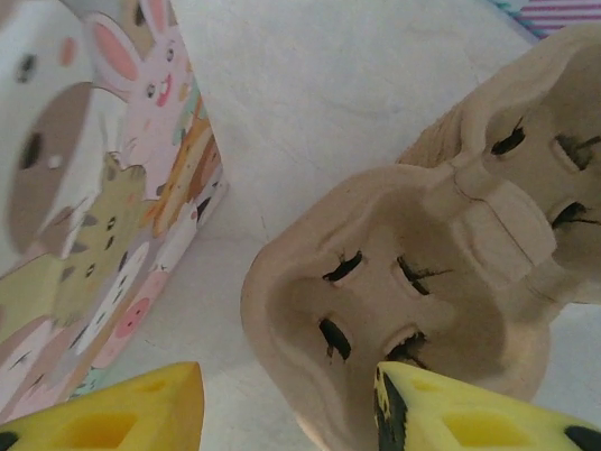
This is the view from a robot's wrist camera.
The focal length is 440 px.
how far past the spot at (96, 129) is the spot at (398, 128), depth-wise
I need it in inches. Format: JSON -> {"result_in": 9.8}
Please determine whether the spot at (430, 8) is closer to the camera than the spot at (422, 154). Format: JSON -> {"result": false}
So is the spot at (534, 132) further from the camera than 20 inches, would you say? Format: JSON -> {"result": false}
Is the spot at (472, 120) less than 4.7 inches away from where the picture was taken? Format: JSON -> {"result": false}
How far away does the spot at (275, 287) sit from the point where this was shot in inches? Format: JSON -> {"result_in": 7.2}
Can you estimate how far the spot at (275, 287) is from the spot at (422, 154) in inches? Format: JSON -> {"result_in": 4.4}
